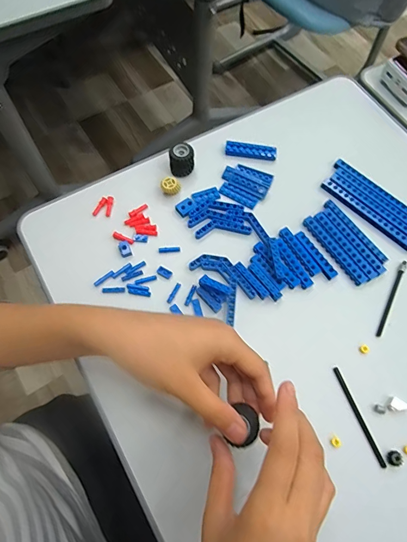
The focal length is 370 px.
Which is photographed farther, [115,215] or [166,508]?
[115,215]

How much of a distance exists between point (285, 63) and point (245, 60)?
0.16 meters

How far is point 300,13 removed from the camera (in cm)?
105.3

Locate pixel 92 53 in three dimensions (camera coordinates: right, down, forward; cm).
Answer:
(-36.5, -71.7, 121.2)

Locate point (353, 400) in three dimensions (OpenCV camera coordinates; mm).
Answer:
(143, 124, 351)

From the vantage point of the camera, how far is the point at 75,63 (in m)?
1.21

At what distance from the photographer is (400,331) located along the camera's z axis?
0.38m

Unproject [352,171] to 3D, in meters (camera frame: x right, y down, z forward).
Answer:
(0.181, -0.122, 0.449)

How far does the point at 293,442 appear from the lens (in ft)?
0.77

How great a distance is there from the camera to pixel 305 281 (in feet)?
1.30

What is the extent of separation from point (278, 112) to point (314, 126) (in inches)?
1.97

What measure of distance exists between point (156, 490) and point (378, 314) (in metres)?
0.27

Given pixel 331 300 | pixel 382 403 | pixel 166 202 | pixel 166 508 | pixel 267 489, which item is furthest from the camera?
pixel 166 202

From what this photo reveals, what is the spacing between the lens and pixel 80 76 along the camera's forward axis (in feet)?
4.08

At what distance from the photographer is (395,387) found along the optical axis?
1.164ft

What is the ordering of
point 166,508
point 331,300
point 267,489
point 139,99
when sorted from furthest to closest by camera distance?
point 139,99 > point 331,300 > point 166,508 > point 267,489

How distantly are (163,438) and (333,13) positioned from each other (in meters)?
1.15

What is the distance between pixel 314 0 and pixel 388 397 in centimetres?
109.8

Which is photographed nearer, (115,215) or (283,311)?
(283,311)

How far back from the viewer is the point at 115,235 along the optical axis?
16.16 inches

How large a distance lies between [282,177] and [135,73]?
1078 mm

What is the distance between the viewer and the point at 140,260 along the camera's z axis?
401 mm

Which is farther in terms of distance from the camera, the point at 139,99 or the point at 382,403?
the point at 139,99
